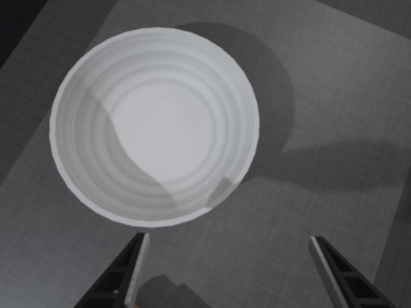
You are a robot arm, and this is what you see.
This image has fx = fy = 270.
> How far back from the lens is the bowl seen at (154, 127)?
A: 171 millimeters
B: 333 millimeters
A
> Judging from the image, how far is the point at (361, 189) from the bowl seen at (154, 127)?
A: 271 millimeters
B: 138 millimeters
B
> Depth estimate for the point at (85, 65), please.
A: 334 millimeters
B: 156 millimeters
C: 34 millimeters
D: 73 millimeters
B
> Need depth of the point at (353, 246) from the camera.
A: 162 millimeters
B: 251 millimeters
A
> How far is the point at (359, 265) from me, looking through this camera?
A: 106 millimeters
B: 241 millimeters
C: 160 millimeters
C
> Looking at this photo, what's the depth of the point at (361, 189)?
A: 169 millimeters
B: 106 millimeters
A
